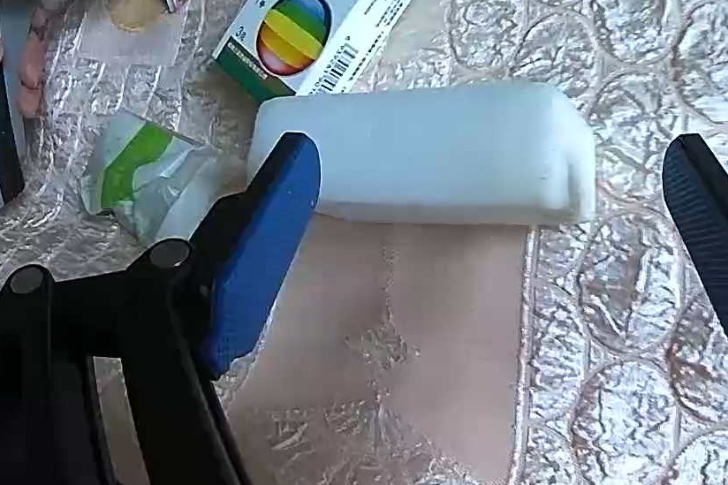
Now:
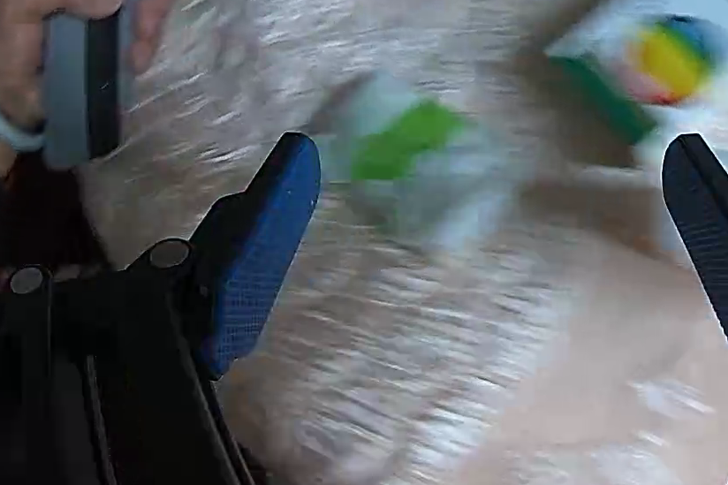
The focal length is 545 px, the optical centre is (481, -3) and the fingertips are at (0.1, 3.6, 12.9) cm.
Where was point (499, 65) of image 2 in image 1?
[198, 83]
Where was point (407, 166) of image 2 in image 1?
[132, 183]
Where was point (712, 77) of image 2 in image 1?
[330, 38]
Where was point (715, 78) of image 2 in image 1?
[332, 38]
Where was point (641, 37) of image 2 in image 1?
[263, 20]
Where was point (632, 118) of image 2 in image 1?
[266, 96]
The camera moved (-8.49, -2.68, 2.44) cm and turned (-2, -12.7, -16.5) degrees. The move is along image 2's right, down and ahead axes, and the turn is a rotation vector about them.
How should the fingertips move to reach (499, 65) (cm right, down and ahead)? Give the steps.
Same point in image 1: (198, 83)
Lens distortion: too large to triangulate
Depth by eye ≈ 21.3 cm
Right of the camera = (x - centre x) · depth / focal length = (499 - 481) · 21.3 / 545 = 0.7 cm
Down from the camera = (y - centre y) · depth / focal length = (65 - (-3)) · 21.3 / 545 = 2.7 cm
Offset = (right, down, depth) - fingertips = (0.7, 2.7, 21.3) - (0.1, 3.6, 12.9) = (0.6, -0.9, 8.4) cm
Between the fingers? no
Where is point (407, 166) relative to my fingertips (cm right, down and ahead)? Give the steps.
Same point in image 1: (132, 183)
Lens distortion: too large to triangulate
Depth by eye ≈ 20.3 cm
Right of the camera ≈ -2.8 cm
Down from the camera ≈ 6.6 cm
Offset = (right, down, depth) - fingertips = (-2.8, 6.6, 20.3) - (0.1, 3.6, 12.9) = (-2.9, 3.0, 7.4) cm
Between the fingers? no
